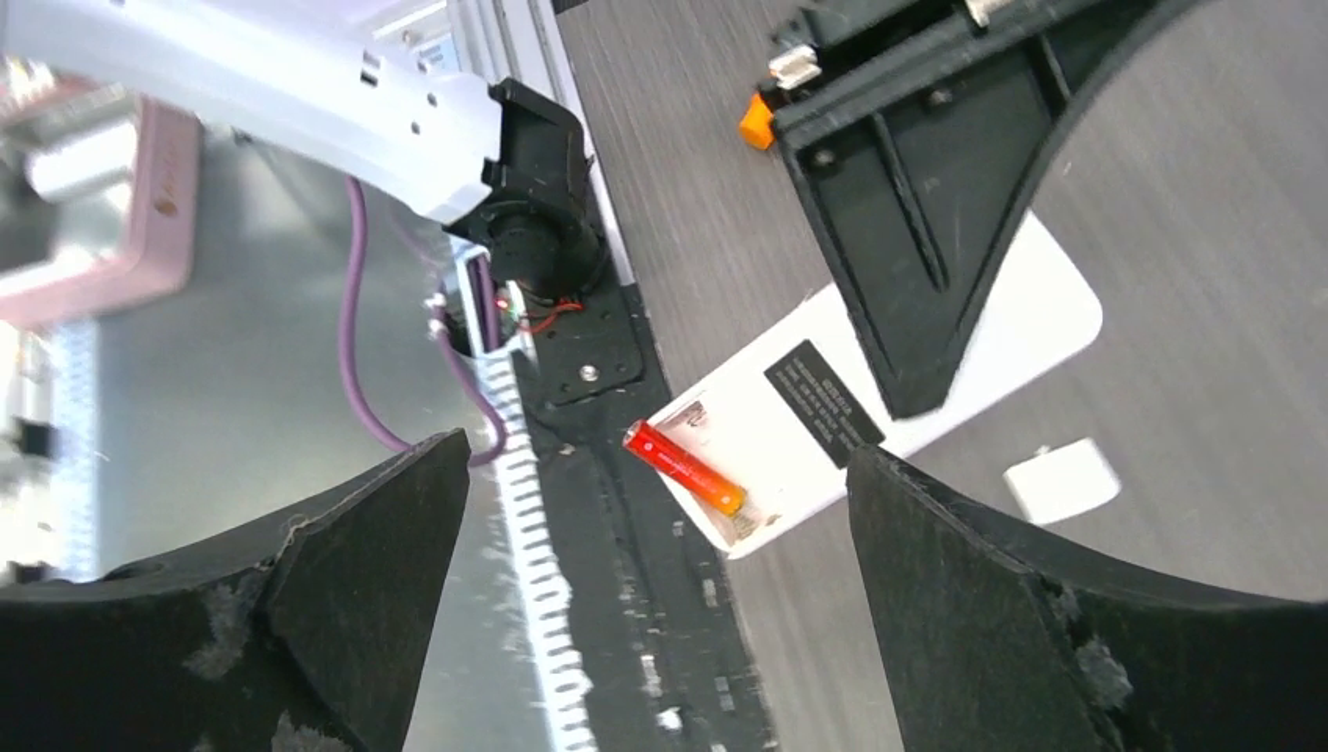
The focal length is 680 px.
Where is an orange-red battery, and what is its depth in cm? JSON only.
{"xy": [647, 442], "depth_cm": 20.9}
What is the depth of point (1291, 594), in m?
0.341
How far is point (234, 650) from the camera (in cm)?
7.0
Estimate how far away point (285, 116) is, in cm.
28.3
